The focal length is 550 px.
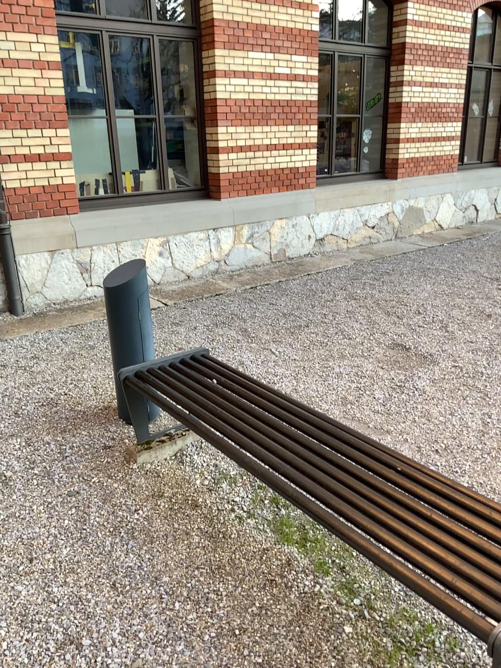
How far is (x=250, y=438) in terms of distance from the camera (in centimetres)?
221

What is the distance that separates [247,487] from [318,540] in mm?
497

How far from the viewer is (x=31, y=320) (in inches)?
194

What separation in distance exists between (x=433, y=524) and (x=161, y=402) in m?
1.32

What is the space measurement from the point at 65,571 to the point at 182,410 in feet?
2.58

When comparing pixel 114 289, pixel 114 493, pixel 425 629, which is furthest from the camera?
pixel 114 289

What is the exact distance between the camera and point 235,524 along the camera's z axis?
2.45m

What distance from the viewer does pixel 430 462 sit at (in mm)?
2887

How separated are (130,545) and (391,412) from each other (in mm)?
1817

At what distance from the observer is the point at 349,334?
186 inches

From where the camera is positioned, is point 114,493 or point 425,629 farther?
point 114,493

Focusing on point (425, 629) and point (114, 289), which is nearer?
point (425, 629)

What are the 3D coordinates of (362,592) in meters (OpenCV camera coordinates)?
(0.42, 0.99, 2.05)

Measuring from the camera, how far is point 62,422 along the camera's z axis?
329 cm

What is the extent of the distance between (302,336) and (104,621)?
10.0 ft

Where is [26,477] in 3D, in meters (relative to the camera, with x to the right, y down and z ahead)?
(-1.12, 0.76, 2.78)

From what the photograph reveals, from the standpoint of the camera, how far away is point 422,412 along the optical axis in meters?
3.42

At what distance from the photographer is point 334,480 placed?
1929mm

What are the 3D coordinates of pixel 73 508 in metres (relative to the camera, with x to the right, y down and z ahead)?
(-0.81, 0.84, 2.54)

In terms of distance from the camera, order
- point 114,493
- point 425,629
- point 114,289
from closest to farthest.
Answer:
point 425,629
point 114,493
point 114,289

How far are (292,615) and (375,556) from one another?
57cm

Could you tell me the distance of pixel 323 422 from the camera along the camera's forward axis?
2.32 meters
